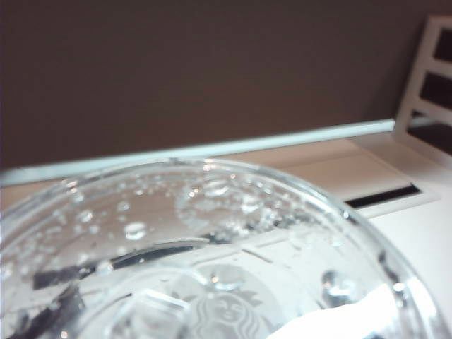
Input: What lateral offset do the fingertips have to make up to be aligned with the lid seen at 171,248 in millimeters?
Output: left 38
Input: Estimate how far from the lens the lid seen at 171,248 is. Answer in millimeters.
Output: 248
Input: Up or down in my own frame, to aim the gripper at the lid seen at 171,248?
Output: down
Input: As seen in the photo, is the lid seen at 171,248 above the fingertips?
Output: yes
